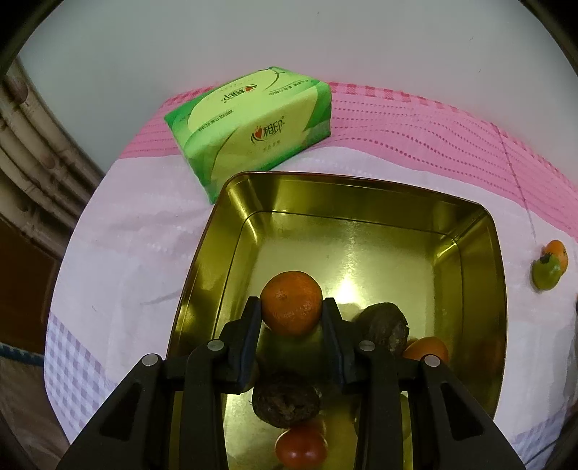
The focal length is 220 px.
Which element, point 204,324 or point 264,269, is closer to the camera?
point 204,324

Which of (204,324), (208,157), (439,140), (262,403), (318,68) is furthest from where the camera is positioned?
(318,68)

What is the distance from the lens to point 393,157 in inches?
6.98

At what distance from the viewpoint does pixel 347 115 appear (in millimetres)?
217

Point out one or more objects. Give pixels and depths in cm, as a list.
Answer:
- green tissue pack [249,128]: 14.6 cm

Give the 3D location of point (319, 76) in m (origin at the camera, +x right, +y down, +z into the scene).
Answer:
(0.044, -0.239, 0.252)

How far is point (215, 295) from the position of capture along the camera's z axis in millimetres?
133

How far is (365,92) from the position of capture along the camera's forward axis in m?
0.23

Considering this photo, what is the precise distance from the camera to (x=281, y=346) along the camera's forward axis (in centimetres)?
13.0

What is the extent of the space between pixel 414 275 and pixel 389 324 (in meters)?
0.05

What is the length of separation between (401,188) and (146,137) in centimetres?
34.7

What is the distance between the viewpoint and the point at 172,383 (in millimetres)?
61

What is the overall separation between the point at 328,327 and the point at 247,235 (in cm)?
9.5

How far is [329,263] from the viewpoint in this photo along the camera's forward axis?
0.487 ft

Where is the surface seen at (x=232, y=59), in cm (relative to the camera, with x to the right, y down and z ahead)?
(-8.7, -28.4, 24.8)

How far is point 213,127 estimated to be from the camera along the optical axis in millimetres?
138

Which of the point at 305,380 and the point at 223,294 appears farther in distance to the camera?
the point at 223,294

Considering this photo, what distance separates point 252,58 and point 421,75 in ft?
0.80
